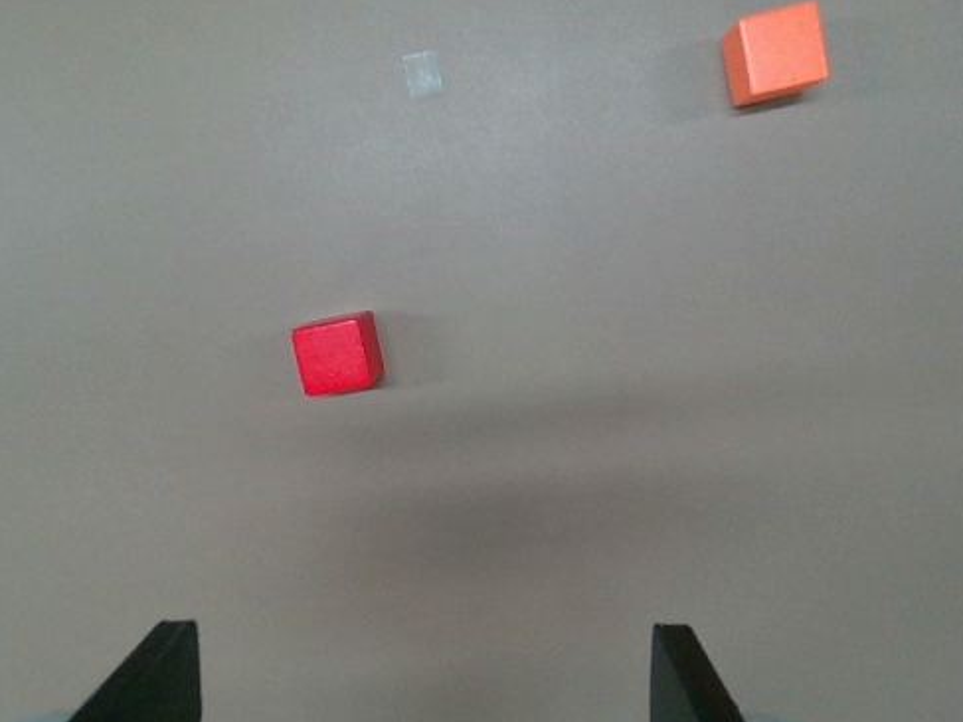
[INFO] the red block near (337, 351) grasp width: 5.8 cm
